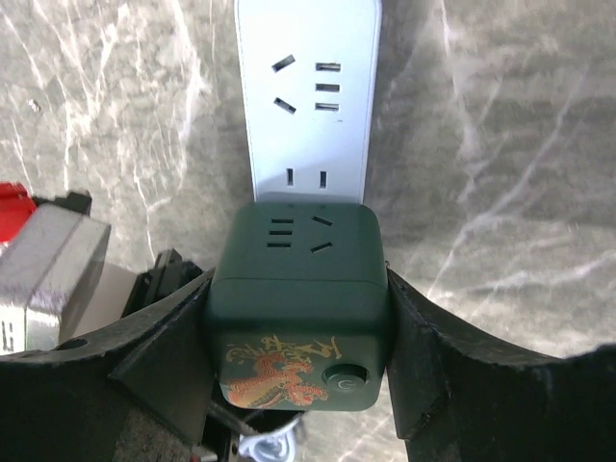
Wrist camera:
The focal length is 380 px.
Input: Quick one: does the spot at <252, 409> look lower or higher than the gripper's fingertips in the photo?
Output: Lower
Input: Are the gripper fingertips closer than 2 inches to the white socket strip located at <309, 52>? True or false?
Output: False
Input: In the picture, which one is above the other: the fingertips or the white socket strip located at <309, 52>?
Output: The white socket strip located at <309, 52>
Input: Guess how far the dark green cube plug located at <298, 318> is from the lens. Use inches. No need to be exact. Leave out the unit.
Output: 4
